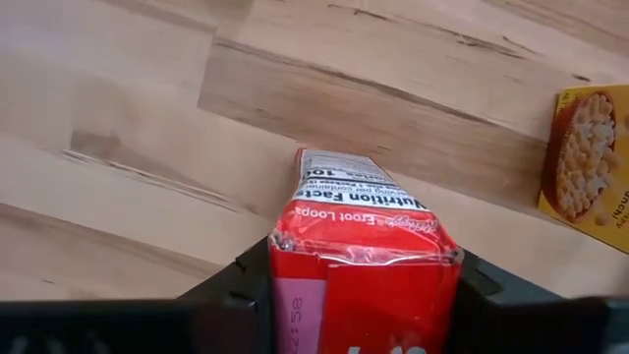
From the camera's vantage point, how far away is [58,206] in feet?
0.611

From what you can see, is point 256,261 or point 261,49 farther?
point 261,49

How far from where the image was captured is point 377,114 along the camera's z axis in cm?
17.8

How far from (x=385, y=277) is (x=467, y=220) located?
0.150 metres

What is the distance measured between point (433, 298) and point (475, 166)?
0.463 ft

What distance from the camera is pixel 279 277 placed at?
66mm

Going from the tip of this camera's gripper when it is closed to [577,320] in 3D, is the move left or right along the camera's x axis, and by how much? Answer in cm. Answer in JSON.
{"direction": "right", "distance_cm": 2.2}

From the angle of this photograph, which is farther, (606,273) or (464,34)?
(606,273)

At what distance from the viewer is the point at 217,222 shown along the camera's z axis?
19.0 cm

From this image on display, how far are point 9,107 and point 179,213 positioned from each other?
10.7 centimetres

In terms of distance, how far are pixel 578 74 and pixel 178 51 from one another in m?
0.218

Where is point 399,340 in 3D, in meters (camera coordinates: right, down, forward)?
(0.017, 0.035, 0.068)

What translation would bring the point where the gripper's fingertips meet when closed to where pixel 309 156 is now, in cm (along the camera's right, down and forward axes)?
(-1.5, -2.8, 4.2)

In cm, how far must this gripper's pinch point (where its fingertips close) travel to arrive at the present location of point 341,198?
3.0

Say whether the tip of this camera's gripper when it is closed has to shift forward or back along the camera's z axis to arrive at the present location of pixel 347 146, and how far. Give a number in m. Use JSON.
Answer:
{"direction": "forward", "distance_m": 0.072}

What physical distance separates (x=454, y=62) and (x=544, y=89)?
2.14 inches

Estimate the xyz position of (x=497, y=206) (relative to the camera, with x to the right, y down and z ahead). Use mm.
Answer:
(108, 18, 191)

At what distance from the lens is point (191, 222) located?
190 mm

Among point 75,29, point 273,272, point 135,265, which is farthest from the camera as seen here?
point 135,265

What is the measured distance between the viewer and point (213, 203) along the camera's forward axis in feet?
0.616

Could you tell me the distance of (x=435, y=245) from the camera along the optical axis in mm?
68

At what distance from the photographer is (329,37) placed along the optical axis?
168mm

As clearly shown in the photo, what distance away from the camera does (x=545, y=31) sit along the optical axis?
0.169 meters

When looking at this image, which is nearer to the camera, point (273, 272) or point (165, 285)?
point (273, 272)

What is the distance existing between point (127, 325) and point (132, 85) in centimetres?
17.2

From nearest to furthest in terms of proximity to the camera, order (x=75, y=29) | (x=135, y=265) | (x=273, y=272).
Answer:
1. (x=273, y=272)
2. (x=75, y=29)
3. (x=135, y=265)

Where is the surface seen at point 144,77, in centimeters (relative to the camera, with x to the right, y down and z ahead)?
(-9.4, -5.4, 17.1)
